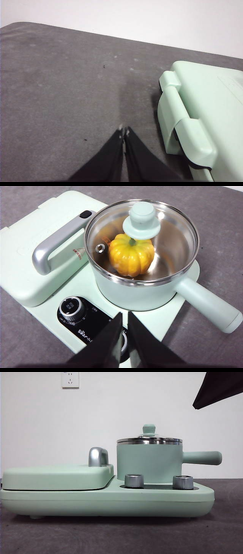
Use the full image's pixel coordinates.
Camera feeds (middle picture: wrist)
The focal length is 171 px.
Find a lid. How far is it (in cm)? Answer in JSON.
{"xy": [141, 228], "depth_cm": 21.2}
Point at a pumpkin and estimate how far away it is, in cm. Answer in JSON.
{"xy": [131, 254], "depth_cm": 27.3}
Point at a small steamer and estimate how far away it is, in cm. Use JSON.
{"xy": [151, 288], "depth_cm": 21.0}
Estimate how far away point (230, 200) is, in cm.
51.7
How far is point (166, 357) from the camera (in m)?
0.07
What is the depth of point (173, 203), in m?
0.51
